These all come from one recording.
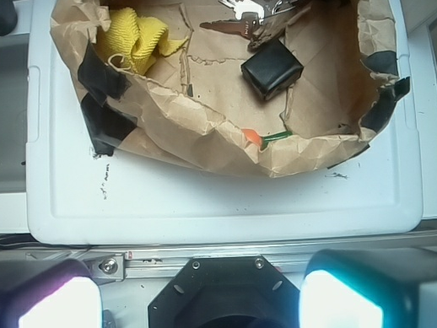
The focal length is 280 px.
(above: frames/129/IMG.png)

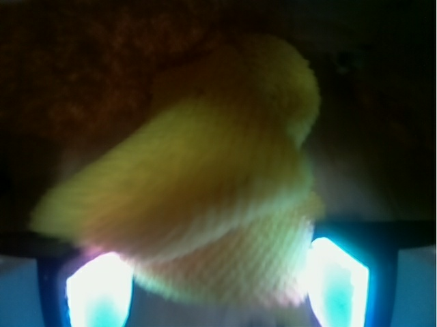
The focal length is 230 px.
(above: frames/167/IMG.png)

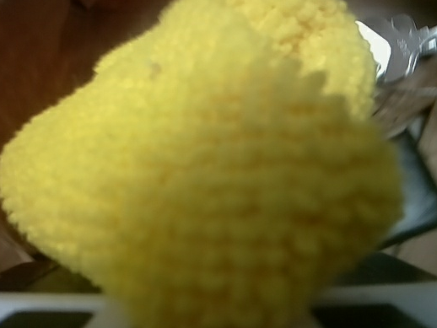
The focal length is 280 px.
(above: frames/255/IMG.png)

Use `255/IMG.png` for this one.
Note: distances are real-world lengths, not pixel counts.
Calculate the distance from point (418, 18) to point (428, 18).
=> 0.2 inches
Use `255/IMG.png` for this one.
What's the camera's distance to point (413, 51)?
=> 5.4 inches
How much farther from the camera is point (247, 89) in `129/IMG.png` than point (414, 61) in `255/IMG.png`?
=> 6.2 inches
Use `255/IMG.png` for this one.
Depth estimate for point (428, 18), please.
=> 5.3 inches
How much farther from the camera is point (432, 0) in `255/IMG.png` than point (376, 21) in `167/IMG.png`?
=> 1.5 inches
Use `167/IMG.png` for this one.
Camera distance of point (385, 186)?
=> 3.4 inches
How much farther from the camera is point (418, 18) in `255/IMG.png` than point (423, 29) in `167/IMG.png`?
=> 1.7 inches
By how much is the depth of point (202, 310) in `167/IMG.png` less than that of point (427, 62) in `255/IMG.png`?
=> 2.1 inches
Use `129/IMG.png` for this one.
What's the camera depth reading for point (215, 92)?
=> 11.5 inches
